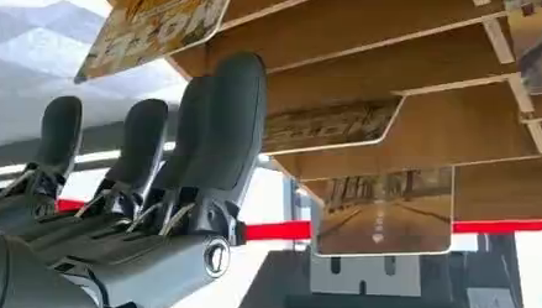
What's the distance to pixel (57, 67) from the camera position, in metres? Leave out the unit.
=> 2.682
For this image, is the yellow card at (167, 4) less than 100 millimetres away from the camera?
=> no
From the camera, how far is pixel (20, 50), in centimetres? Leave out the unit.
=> 241.9
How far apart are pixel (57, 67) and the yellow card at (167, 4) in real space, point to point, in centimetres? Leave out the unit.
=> 279.5
